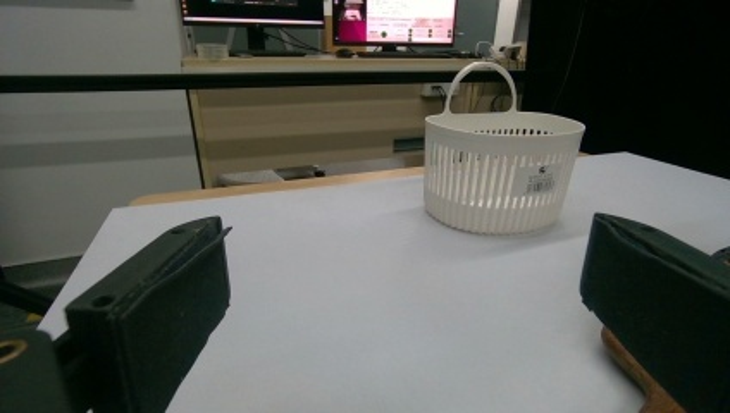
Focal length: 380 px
Estimate the camera's range to pixel 389,81. Answer in cm.

122.1 centimeters.

Can you estimate how far pixel 298,129 is from pixel 24,302? Answer in cm.

101.2 centimeters.

how far away is pixel 235,289 from pixel 117,135
Answer in cm.

124.2 centimeters.

If I'm looking through this camera, how far away is pixel 484,141? Answer in cm.

32.7 centimeters.

